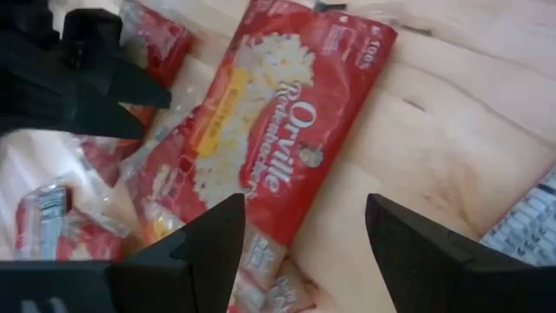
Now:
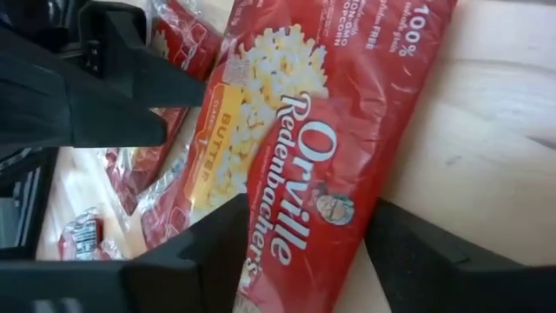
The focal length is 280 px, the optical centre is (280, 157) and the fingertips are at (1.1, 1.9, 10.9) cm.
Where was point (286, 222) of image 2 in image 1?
[277, 164]
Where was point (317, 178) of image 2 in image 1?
[300, 138]
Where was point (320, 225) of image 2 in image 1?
[300, 167]
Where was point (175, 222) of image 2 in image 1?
[181, 166]
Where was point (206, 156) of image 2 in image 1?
[213, 119]
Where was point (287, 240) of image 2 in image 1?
[277, 176]
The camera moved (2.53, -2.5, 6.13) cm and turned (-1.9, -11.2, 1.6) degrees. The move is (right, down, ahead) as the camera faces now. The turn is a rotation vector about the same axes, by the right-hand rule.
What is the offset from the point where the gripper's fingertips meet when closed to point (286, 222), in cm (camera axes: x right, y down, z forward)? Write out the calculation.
Match in image 1: (277, 164)
Lens distortion: small
Corrected for the turn = (277, 164) rotated by (1.9, 11.2, -1.6) degrees = (332, 154)
Disparity in y = 154 - 222 = -68 px
Pixels from centre = 154 - 157 = -3 px
Depth = (focal length * move down - pixels from centre * move ahead) / disparity = (280 * (-2.5) - (-3) * 6.13) / (-68) = (-700 - (-18.39)) / (-68) = -681.61 / (-68) = 10.0 cm
Right of the camera = (x - centre x) * depth / focal length = (286 - 280) * 10.0 / 280 = 0.2 cm
Down from the camera = (y - centre y) * depth / focal length = (222 - 157) * 10.0 / 280 = 2.3 cm
Offset = (right, down, depth) - fingertips = (0.2, 2.3, 10.0) - (1.1, 1.9, 10.9) = (-0.9, 0.4, -0.9) cm
Would the fingertips close on that exact spot? yes
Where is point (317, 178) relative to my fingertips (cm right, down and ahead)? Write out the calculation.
Match in image 1: (300, 138)
Lens distortion: small
Corrected for the turn = (300, 138) rotated by (1.9, 11.2, -1.6) degrees = (356, 126)
Disparity in y = 126 - 178 = -52 px
Pixels from centre = 126 - 157 = -31 px
Depth = (focal length * move down - pixels from centre * move ahead) / disparity = (280 * (-2.5) - (-31) * 6.13) / (-52) = (-700 - (-190.03)) / (-52) = -509.97 / (-52) = 9.8 cm
Right of the camera = (x - centre x) * depth / focal length = (317 - 280) * 9.8 / 280 = 1.3 cm
Down from the camera = (y - centre y) * depth / focal length = (178 - 157) * 9.8 / 280 = 0.7 cm
Offset = (right, down, depth) - fingertips = (1.3, 0.7, 9.8) - (1.1, 1.9, 10.9) = (0.2, -1.2, -1.1) cm
Would the fingertips close on that exact spot? maybe
